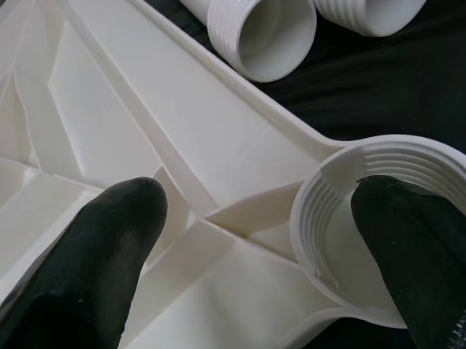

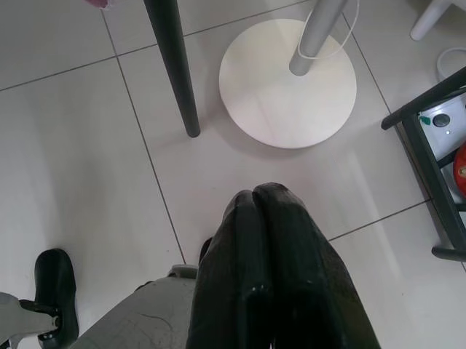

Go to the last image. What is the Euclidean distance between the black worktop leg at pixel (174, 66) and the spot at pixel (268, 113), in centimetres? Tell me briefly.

Around 30.0 centimeters.

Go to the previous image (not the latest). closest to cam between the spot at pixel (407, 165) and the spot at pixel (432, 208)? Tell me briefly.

The spot at pixel (432, 208).

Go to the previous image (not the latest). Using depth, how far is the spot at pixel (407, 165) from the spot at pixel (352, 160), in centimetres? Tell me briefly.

Somewhere around 1.5 centimeters.

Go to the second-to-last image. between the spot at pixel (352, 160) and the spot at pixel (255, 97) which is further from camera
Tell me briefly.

the spot at pixel (255, 97)

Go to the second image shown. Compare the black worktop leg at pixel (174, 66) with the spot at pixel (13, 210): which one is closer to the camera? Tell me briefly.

The black worktop leg at pixel (174, 66), I think.

